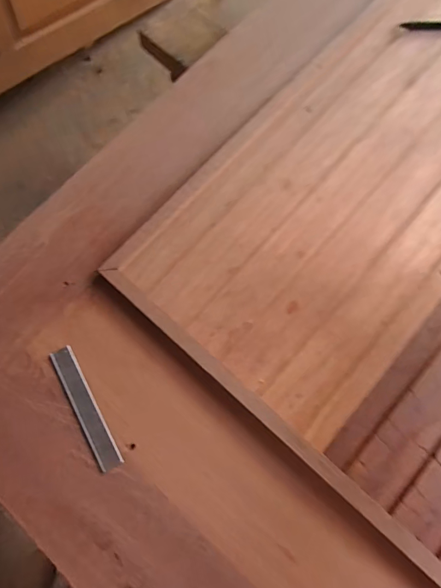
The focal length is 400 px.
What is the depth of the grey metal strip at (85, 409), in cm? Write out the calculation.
Endpoints: (57, 349), (113, 469)
True size ≈ 12.5 cm
Size in pixels = √((113 - 57)² + (469 - 349)²) = 132 px
Depth = focal length · true size / size in pixels = 400 · 12.5 / 132 = 37.9 cm
